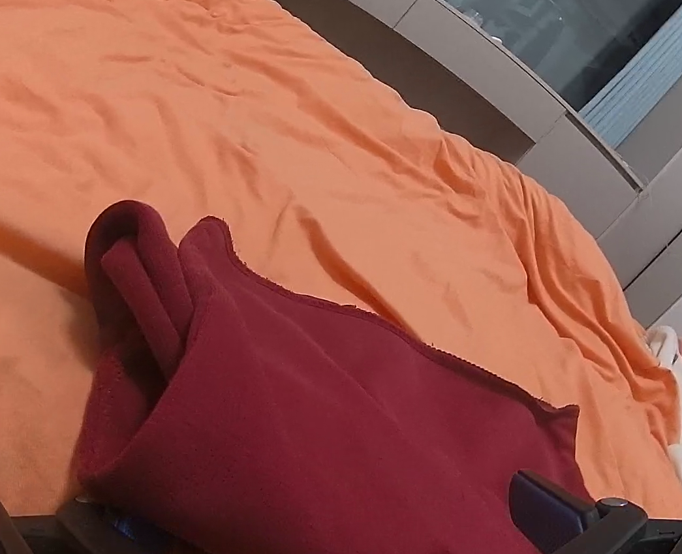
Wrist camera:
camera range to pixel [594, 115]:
2.032 m
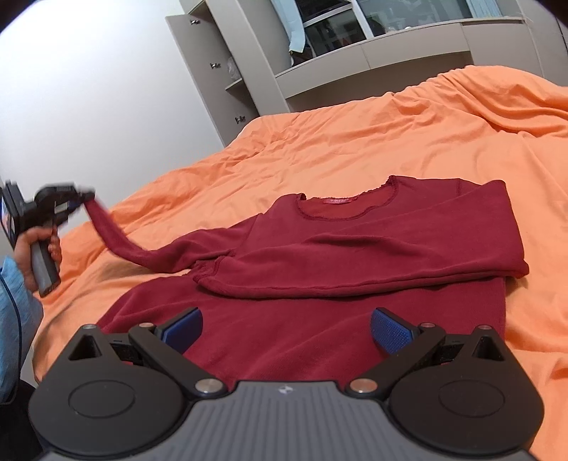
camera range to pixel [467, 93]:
0.506 m
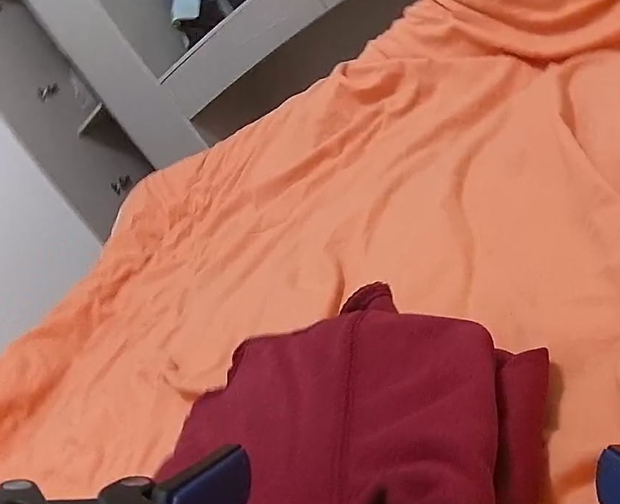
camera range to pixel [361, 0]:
1.735 m
